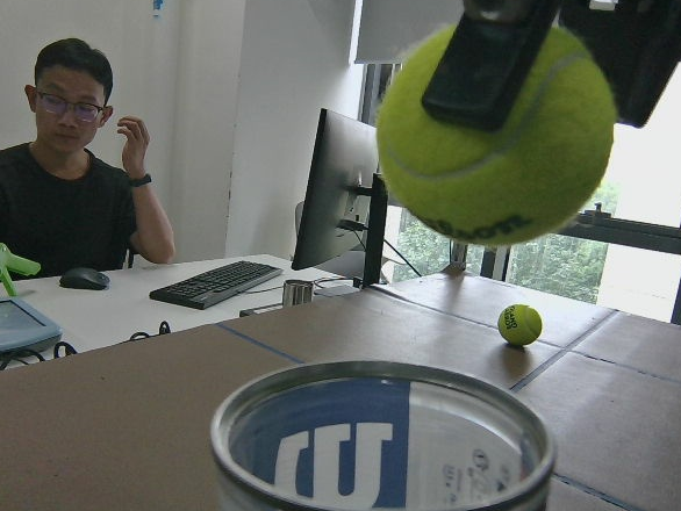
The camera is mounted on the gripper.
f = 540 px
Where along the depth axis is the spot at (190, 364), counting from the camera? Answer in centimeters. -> The camera is 65.3 centimeters from the spot at (190, 364).
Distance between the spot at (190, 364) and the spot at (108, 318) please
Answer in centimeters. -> Straight line: 49.7 centimeters.
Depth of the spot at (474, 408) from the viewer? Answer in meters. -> About 0.202 meters.
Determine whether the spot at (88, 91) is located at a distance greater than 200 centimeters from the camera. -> No
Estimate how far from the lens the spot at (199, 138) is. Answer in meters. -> It's 2.523 meters away.
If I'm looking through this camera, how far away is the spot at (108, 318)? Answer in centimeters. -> Estimated at 106.6 centimeters.
